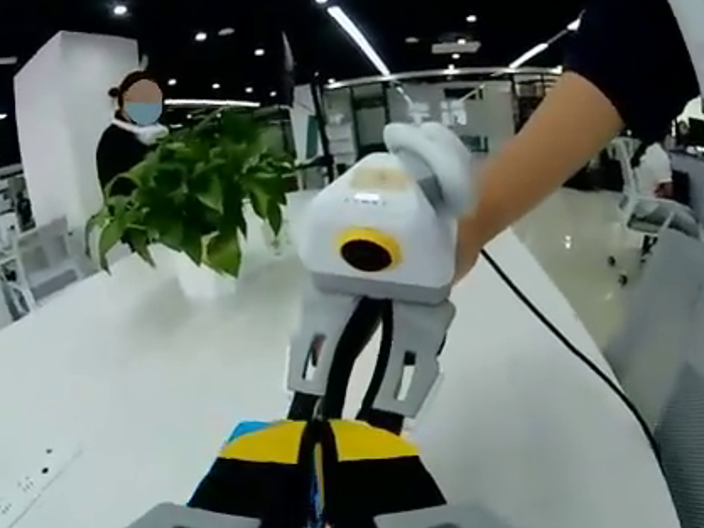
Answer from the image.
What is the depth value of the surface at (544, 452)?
Depth: 9.5 inches.
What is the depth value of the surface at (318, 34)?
Depth: 160.3 inches.
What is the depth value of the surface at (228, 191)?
Depth: 20.9 inches.
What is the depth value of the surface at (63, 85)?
Depth: 79.0 inches.
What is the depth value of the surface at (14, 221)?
Depth: 83.1 inches.
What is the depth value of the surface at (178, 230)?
Depth: 19.6 inches.
